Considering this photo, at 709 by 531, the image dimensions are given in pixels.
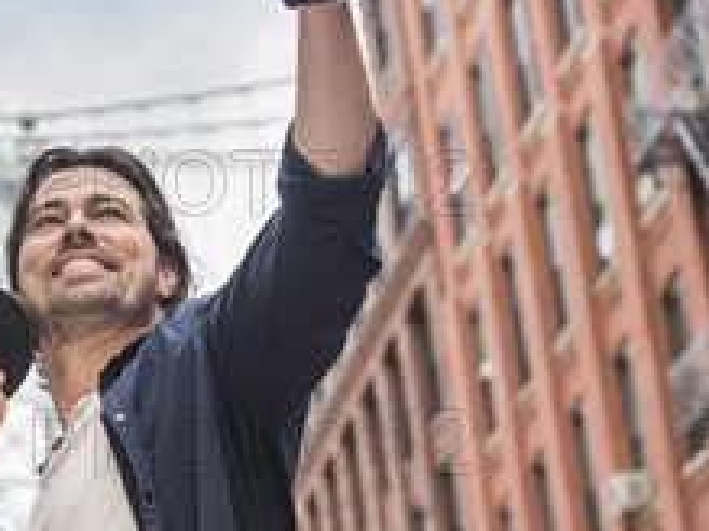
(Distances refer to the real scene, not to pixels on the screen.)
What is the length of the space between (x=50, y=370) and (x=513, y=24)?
151ft

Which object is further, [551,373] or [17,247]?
[551,373]

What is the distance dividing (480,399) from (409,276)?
19.4 feet

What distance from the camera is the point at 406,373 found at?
60.9 metres

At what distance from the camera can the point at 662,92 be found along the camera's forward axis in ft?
132

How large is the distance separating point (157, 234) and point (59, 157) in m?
0.22

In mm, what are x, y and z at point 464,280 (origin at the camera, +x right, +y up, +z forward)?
(2064, -273, 55191)

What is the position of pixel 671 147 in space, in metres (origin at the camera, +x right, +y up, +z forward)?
(4.23, 1.58, 39.26)

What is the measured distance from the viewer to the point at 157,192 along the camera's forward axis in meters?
4.86

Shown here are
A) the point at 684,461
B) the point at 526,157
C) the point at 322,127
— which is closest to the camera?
the point at 322,127

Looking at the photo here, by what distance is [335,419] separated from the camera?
69.4 m

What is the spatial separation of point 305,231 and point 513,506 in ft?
155

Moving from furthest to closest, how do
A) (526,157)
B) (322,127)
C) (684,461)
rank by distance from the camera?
1. (526,157)
2. (684,461)
3. (322,127)

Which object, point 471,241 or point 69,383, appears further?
point 471,241

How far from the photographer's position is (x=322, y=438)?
2785 inches

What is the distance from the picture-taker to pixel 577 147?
46.9 meters

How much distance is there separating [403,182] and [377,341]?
4.23m

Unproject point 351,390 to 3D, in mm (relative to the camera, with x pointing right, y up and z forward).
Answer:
(-74, -2848, 67244)

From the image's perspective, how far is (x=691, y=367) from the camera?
130 ft

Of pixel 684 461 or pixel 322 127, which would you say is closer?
pixel 322 127

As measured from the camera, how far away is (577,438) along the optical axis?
158 ft

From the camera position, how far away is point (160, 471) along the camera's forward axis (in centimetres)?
442

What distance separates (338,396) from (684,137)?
30945 millimetres
